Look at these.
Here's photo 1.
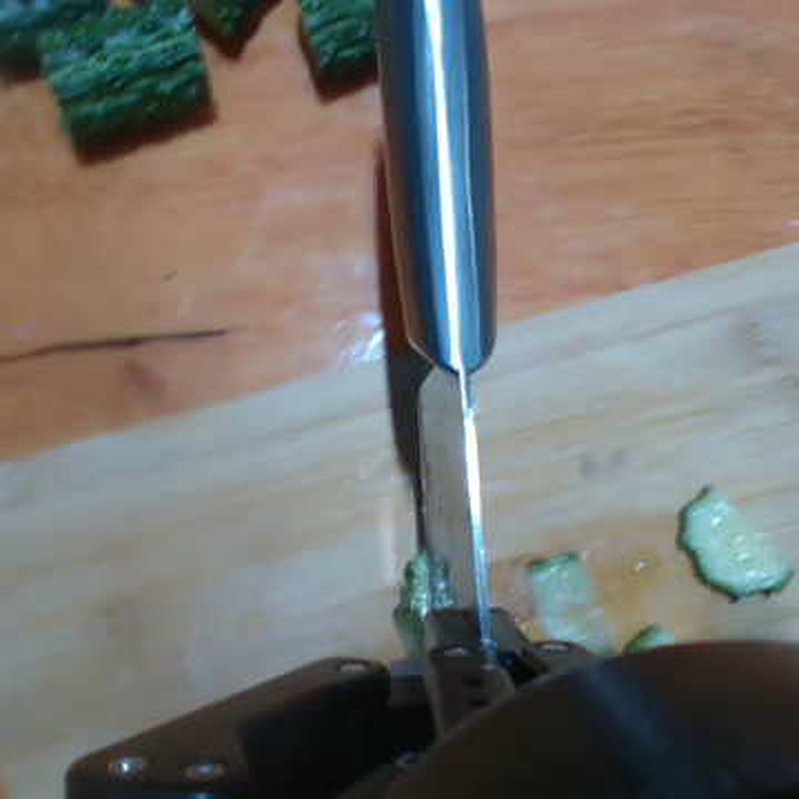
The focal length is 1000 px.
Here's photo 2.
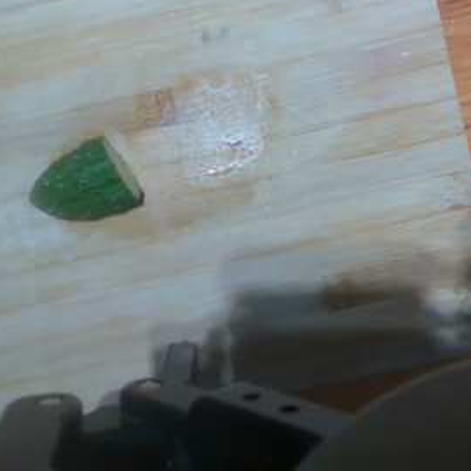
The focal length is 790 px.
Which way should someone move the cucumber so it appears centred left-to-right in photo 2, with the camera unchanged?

right

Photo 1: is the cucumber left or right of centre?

right

